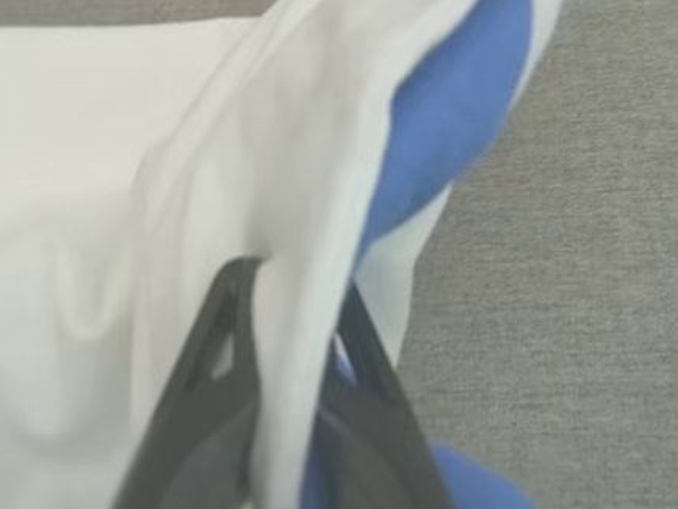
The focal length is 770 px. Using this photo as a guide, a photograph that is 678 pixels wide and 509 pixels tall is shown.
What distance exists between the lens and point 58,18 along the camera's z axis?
0.232 meters

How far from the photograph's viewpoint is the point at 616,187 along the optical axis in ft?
0.679

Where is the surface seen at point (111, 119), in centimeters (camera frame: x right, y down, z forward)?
(-6.3, -3.7, 20.9)

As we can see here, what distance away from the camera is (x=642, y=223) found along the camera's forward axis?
20.3 cm

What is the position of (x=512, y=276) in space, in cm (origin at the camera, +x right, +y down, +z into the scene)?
(4.3, 0.5, 19.9)

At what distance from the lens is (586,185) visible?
0.207 m

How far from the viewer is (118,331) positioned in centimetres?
17.9

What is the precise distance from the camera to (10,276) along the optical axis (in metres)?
0.189

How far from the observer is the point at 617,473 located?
185mm

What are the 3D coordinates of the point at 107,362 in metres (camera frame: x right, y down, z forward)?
(-0.054, 0.025, 0.178)

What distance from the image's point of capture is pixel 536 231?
0.665 feet

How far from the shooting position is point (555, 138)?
212mm
